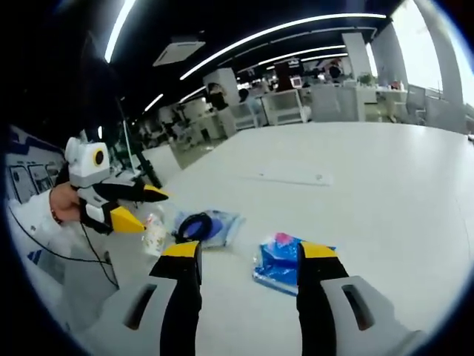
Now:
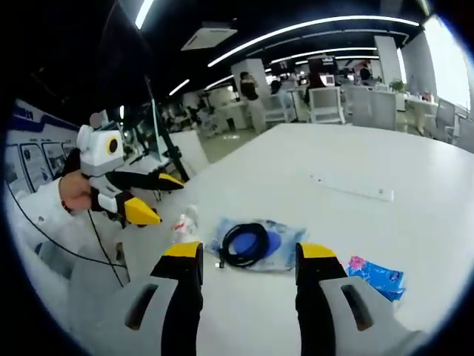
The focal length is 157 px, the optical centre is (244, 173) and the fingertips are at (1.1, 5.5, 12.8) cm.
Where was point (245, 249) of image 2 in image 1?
[193, 232]
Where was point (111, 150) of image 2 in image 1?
[97, 162]
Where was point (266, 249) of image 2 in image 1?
[209, 232]
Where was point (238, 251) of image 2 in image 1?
[189, 234]
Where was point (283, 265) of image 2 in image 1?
[220, 243]
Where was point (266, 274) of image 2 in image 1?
[209, 251]
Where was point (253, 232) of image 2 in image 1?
[201, 220]
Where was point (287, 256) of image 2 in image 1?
[224, 235]
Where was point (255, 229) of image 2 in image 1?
[202, 218]
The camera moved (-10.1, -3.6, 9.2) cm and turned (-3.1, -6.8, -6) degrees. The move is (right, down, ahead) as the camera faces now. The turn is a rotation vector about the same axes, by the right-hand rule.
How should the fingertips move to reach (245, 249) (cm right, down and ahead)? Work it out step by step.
Match in image 1: (193, 232)
Lens distortion: too large to triangulate
Depth ~ 29.9 cm
Right of the camera ~ 0.1 cm
Down from the camera ~ 15.7 cm
From the fingertips = (right, down, depth) - fingertips = (0.1, 15.7, 29.9) - (1.1, 5.5, 12.8) = (-1.0, 10.2, 17.1) cm
Is that point where the fingertips would close? no
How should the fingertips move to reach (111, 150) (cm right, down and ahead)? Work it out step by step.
Match in image 1: (97, 162)
Lens distortion: too large to triangulate
Depth ~ 17.7 cm
Right of the camera ~ -20.9 cm
Down from the camera ~ -3.6 cm
From the fingertips = (right, down, depth) - fingertips = (-20.9, -3.6, 17.7) - (1.1, 5.5, 12.8) = (-22.0, -9.1, 4.9) cm
Is that point where the fingertips would close? no
